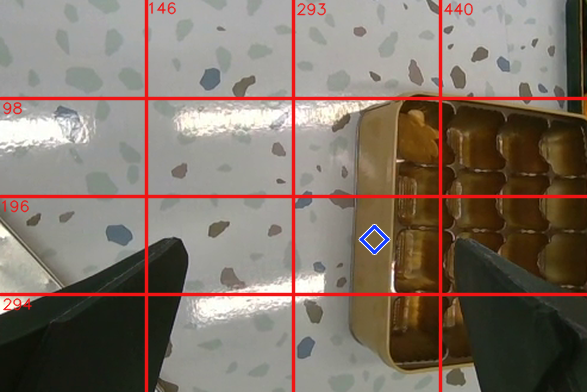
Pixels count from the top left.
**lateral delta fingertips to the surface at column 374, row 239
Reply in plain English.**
Looks like 2.9 cm to the right.

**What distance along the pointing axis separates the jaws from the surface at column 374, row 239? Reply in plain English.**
Roughly 9.0 cm ahead of the tips.

